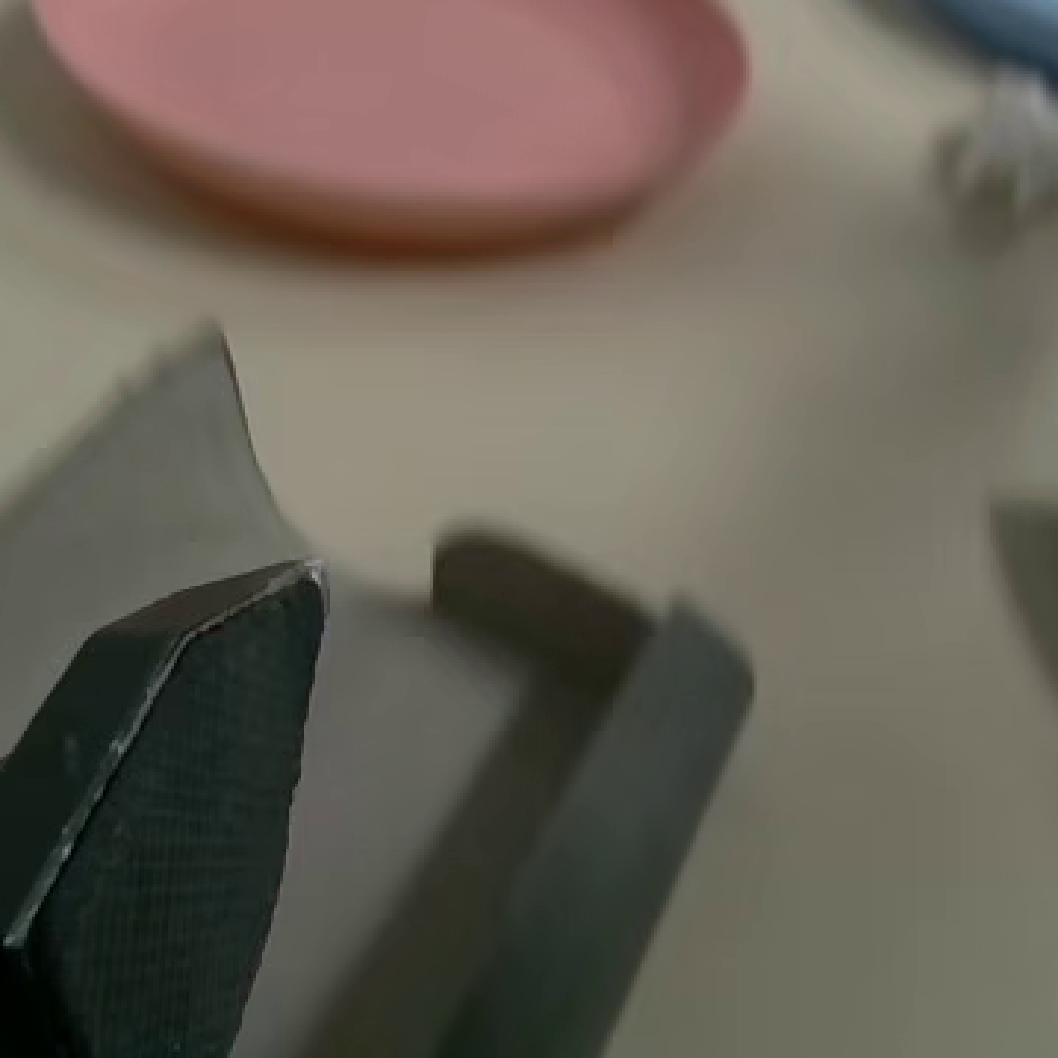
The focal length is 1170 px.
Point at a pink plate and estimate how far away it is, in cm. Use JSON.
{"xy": [511, 81], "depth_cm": 32.9}
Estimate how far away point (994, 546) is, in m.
0.238
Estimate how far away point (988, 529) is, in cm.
24.1
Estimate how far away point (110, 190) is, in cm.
27.0
